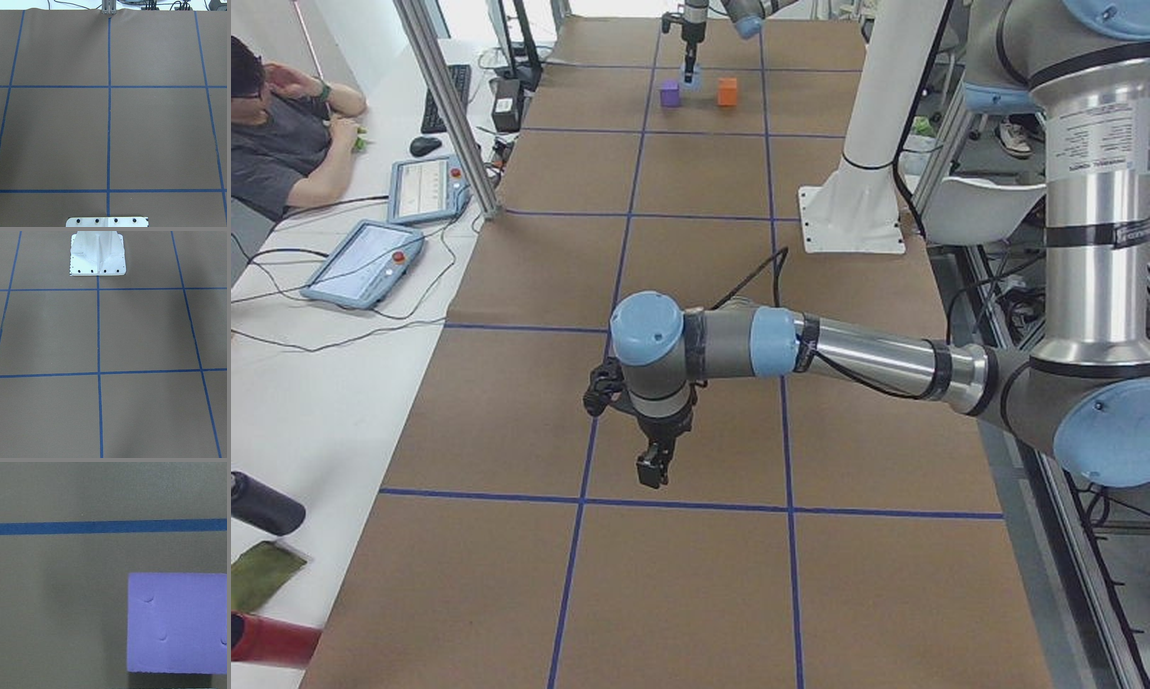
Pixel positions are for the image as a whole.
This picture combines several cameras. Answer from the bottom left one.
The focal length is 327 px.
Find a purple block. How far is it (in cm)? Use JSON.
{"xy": [178, 622], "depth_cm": 19.8}
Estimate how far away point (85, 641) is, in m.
0.261
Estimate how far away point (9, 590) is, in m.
0.270
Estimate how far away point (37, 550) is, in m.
0.272
